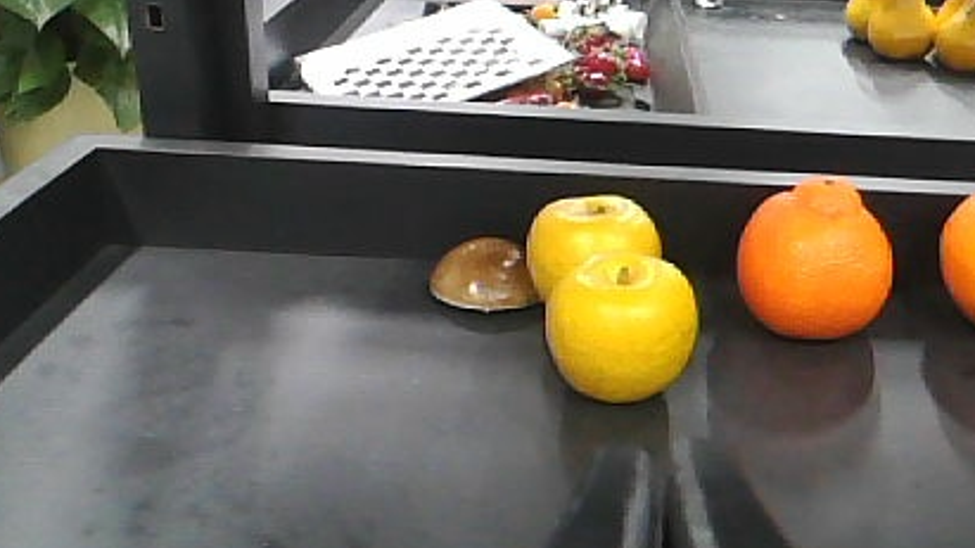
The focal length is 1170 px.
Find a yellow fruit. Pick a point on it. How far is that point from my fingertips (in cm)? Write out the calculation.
Where the fingertips would meet: at (660, 528), depth ≈ 12.0 cm
Yellow fruit: at (622, 314), depth ≈ 62.0 cm
Forward = object depth - fingertip depth = 62.0 - 12.0 = 50.0 cm
Right of the fingertips ≈ -1.9 cm
Down from the fingertips ≈ 1.1 cm
Distance = sqrt(forward^2 + right^2 + down^2) = sqrt(50.0^2 + (-1.9)^2 + 1.1^2) = 50.0 cm
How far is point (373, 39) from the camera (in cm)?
116.8
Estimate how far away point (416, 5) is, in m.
1.389
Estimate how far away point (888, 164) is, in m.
0.883
